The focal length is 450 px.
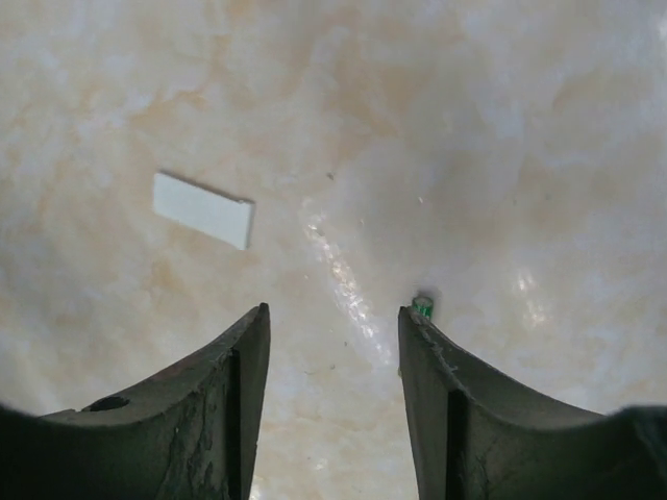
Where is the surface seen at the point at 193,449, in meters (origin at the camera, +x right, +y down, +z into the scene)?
(-0.022, 0.031, 0.070)

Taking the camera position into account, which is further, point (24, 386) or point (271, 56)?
point (24, 386)

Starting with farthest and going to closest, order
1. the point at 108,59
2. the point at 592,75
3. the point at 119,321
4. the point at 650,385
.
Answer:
the point at 119,321
the point at 108,59
the point at 650,385
the point at 592,75

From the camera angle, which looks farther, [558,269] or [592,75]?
[558,269]

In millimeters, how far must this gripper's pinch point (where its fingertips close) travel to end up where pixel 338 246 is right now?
76

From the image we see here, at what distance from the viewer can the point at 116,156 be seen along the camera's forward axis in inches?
10.15

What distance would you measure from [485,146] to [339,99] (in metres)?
0.066

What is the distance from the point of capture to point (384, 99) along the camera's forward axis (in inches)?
7.52

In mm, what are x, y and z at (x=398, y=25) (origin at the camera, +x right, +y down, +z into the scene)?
(26, -90, 180)

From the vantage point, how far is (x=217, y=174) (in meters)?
0.235

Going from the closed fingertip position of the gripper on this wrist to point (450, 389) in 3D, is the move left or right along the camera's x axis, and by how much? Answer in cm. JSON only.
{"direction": "right", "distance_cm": 2.1}

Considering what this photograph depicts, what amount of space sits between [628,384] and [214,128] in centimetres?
22.5

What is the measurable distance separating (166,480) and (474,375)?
58 mm

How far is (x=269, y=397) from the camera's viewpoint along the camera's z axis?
271mm

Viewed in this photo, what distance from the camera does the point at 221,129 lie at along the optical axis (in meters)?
0.226

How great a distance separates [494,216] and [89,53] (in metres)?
0.224

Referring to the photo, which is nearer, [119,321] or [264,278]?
[264,278]

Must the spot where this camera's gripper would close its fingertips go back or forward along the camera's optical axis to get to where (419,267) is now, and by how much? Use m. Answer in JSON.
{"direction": "forward", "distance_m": 0.060}

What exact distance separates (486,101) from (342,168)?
6.8 centimetres

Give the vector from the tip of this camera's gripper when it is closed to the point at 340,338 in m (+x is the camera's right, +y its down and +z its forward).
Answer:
(0.003, 0.025, 0.089)

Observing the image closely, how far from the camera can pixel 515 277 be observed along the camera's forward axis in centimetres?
19.3

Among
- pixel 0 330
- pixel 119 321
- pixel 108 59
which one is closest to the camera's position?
pixel 108 59

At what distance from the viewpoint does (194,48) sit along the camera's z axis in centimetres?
21.7

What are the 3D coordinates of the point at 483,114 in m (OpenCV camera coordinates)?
(0.060, -0.054, 0.178)

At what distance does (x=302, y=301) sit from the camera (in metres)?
0.240

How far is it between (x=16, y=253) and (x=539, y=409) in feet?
1.181

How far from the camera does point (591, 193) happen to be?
0.172m
